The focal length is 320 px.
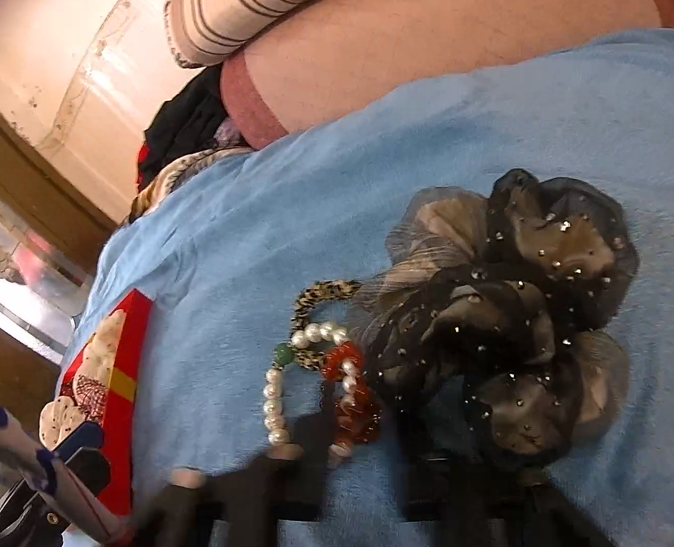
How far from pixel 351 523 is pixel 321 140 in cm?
35.0

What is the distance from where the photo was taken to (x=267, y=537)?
0.044 metres

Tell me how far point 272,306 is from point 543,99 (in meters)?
0.258

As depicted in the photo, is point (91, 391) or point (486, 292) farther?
point (91, 391)

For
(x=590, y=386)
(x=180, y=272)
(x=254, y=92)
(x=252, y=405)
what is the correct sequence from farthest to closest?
(x=254, y=92), (x=180, y=272), (x=252, y=405), (x=590, y=386)

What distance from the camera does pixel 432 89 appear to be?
286 millimetres

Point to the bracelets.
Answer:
[350, 396]

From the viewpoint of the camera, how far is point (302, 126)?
0.437m

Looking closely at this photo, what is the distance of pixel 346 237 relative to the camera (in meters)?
0.189

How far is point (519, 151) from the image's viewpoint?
0.524 feet

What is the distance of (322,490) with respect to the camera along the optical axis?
0.200ft

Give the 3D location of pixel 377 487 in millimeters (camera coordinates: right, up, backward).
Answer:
(15, -82, -100)

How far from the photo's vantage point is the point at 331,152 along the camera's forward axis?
0.942 ft

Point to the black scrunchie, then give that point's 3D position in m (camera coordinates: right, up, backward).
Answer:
[509, 324], at (0.038, -0.011, -0.062)

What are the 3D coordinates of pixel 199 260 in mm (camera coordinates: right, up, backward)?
(-143, 17, -308)

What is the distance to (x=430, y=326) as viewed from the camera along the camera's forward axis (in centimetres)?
7.5

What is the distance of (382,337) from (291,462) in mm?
44

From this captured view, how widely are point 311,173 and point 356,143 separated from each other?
1.85 inches
